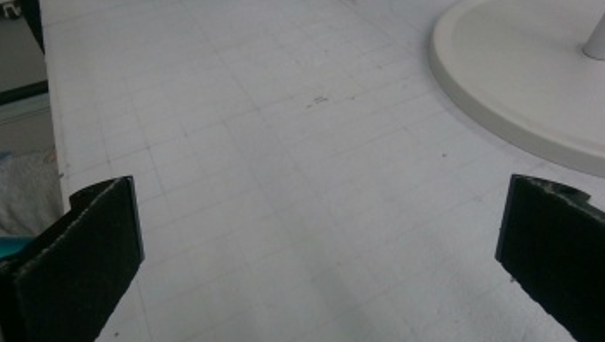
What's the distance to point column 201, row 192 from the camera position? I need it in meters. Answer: 0.192
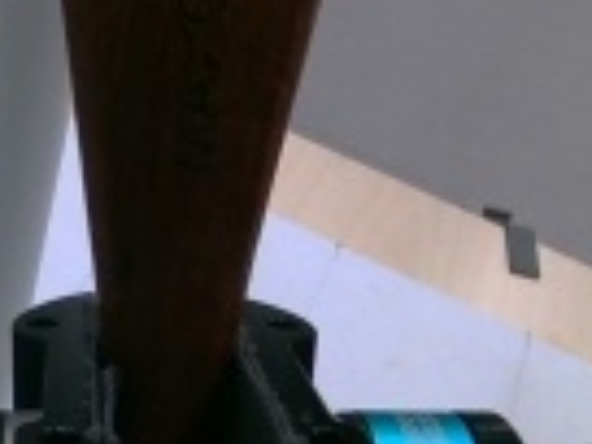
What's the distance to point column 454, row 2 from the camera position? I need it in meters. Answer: 2.001
